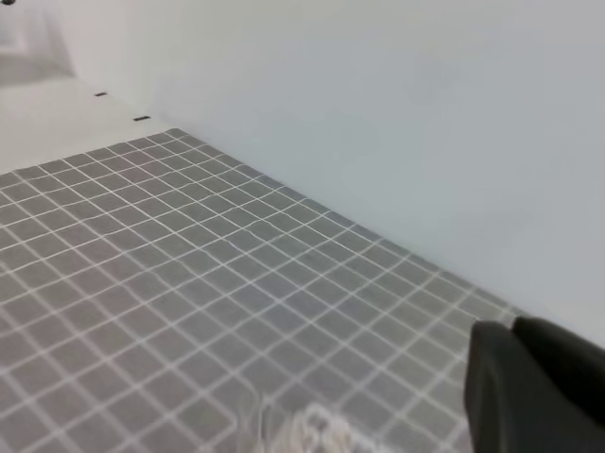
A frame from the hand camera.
point [150, 116] camera range = 108.9 centimeters
distance from camera to point [427, 174] = 72.5 centimeters
deeper of point [266, 239] and point [554, 186] = Point [266, 239]
point [21, 113] observed depth = 104.2 centimeters
